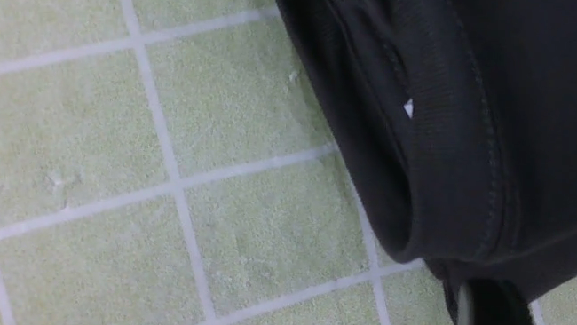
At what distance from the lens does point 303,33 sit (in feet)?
0.674

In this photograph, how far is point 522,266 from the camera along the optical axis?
0.746ft

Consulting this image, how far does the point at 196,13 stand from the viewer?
210 millimetres

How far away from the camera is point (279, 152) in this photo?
21.9 cm

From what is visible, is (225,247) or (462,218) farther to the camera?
(225,247)

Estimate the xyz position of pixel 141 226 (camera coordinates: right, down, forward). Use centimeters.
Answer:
(-3.8, 1.7, 21.2)

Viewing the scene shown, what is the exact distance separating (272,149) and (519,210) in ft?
0.228

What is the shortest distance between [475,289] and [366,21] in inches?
4.10

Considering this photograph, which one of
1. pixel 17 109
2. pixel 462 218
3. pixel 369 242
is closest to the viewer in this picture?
pixel 462 218

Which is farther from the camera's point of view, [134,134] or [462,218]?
[134,134]

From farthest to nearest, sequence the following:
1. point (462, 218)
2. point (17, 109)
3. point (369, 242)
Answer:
1. point (369, 242)
2. point (17, 109)
3. point (462, 218)

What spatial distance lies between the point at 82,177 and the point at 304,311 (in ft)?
0.230

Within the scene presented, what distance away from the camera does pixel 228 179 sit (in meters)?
0.216

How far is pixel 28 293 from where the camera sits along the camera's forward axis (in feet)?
0.677

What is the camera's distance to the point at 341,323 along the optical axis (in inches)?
8.96

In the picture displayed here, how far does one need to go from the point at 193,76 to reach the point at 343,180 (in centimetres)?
5.0

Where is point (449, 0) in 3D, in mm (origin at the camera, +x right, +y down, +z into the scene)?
(36, -36, 175)

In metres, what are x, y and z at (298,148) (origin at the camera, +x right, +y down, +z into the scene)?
(0.003, -0.004, 0.220)

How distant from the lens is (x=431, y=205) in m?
0.179

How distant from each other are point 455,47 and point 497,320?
0.283 feet

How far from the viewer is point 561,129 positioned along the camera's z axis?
194 mm

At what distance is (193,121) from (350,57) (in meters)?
0.045
